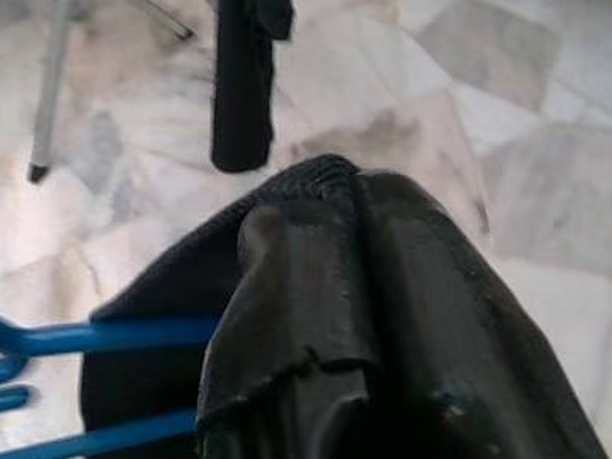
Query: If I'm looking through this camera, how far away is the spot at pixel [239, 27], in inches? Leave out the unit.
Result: 26.4
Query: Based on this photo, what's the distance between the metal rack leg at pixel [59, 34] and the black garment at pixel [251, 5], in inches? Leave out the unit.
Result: 18.3
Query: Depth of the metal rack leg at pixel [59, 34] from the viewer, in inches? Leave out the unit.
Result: 37.8
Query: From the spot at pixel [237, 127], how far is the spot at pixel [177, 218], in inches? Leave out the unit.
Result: 11.9
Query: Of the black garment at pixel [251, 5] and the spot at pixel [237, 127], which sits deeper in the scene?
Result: spot at pixel [237, 127]
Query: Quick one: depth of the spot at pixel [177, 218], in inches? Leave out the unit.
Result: 40.5
